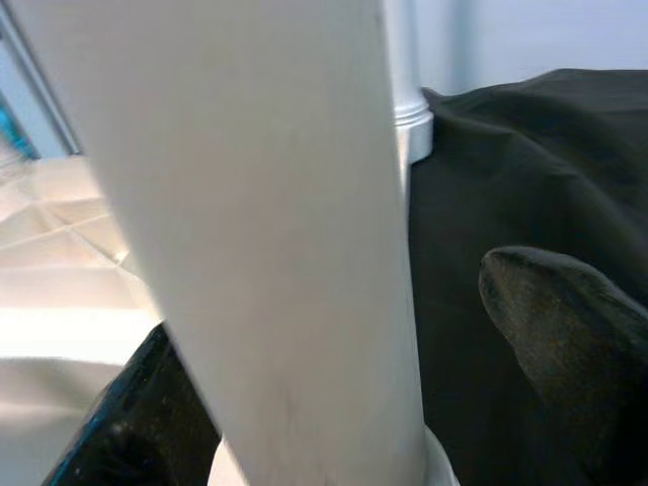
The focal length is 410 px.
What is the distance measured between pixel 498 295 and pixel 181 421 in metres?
0.067

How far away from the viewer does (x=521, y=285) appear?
81 millimetres

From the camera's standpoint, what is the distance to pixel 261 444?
0.064 meters

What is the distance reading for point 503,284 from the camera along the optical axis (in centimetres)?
8.7

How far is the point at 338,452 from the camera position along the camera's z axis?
69 mm

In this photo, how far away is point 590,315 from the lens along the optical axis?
6.4cm

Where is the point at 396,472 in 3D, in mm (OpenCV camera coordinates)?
(14, 47, 83)

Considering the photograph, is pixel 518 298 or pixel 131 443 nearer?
pixel 131 443

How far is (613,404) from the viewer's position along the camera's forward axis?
6.1 cm

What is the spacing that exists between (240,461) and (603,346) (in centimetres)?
5.9

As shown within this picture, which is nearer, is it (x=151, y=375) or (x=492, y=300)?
(x=151, y=375)

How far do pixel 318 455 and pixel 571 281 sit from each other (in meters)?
0.052

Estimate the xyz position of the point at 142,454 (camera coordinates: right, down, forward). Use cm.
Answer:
(-2.6, 3.1, 5.8)

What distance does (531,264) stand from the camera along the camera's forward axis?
0.080 m

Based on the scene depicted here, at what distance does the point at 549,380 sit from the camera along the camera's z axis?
73 millimetres

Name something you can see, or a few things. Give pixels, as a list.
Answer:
- leg (274, 233)
